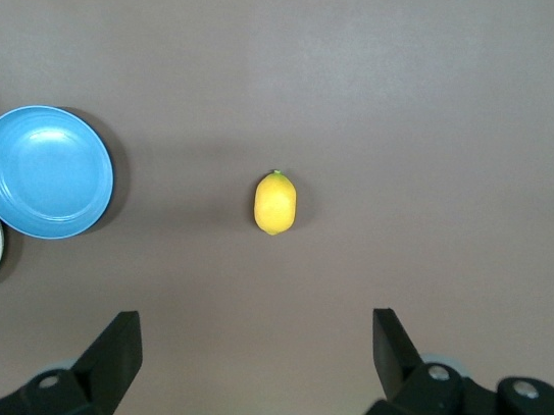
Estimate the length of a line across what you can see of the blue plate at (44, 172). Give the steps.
True span: about 19.9 cm
Edges: (44, 106), (44, 238)
Span in the image = 238 - 106 = 132 px
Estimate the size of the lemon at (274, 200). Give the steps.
True span: about 9.1 cm
Edges: (274, 170), (274, 234)
Span in the image = 234 - 170 = 64 px
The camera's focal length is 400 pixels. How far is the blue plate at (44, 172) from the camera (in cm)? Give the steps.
Depth = focal length * true span / span in the image = 400 * 19.9 / 132 = 60.3 cm
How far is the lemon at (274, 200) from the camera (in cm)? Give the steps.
Depth = focal length * true span / span in the image = 400 * 9.1 / 64 = 56.9 cm
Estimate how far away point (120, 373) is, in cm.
13.1
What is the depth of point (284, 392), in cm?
67.7
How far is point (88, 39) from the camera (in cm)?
56.8
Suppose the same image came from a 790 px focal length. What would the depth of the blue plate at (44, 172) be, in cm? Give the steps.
Depth = focal length * true span / span in the image = 790 * 19.9 / 132 = 119.1 cm
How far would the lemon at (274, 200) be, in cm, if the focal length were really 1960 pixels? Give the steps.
Depth = focal length * true span / span in the image = 1960 * 9.1 / 64 = 278.7 cm
